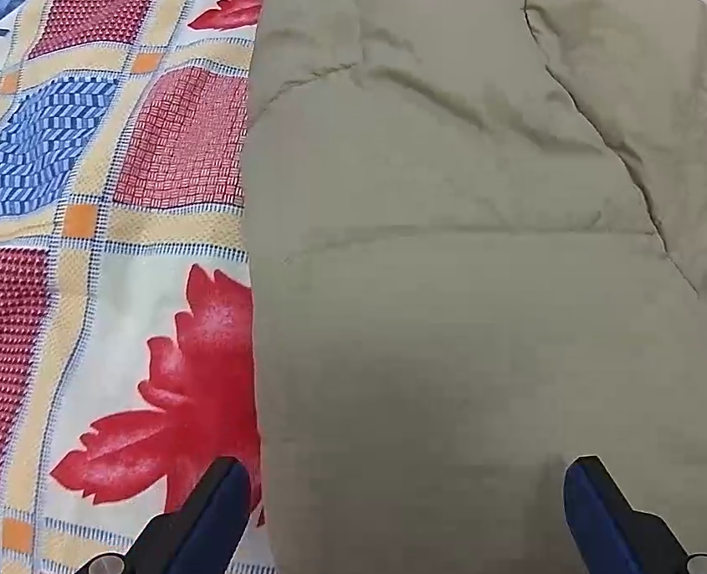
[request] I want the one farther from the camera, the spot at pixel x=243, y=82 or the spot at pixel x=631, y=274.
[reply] The spot at pixel x=243, y=82 lies farther out.
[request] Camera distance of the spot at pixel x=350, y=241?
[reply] The spot at pixel x=350, y=241 sits about 0.160 m away.
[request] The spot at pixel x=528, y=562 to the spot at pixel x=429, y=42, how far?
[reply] About 0.173 m.
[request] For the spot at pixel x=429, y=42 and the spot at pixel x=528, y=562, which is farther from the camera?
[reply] It's the spot at pixel x=429, y=42.
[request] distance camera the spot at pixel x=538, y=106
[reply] Close to 0.163 m.
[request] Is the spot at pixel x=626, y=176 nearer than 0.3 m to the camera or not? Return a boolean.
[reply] True
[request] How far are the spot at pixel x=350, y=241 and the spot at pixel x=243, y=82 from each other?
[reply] Just about 0.185 m.
